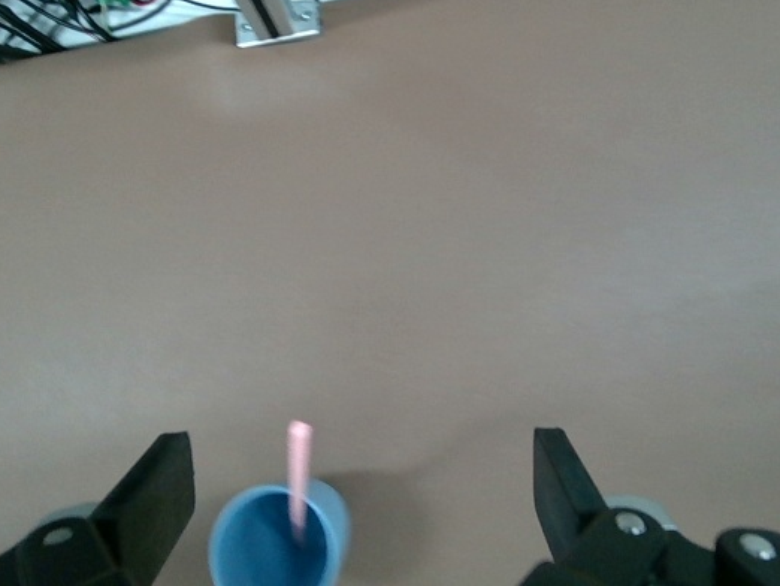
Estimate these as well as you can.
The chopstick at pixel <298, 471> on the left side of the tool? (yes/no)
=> yes
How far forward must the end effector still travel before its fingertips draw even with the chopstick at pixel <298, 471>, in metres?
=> Projected onto the approach axis, the distance from the fingertips to the chopstick at pixel <298, 471> comes to 0.167 metres.
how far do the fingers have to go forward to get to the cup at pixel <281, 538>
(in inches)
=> Along the tool axis, the cup at pixel <281, 538> sits beyond the tool tip by 8.5 inches.
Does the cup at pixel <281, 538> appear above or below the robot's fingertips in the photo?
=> In the photo, the cup at pixel <281, 538> is below the robot's fingertips.
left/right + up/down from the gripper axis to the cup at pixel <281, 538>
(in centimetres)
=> The sideways and vertical offset from the gripper's axis to the cup at pixel <281, 538> is 7.1 centimetres left and 18.1 centimetres down.
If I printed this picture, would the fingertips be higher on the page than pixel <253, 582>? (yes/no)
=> Yes.
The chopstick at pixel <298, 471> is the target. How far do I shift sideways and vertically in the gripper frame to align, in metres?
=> Aligning the claw with the chopstick at pixel <298, 471> in the gripper's frame takes 0.050 metres left and 0.104 metres down.
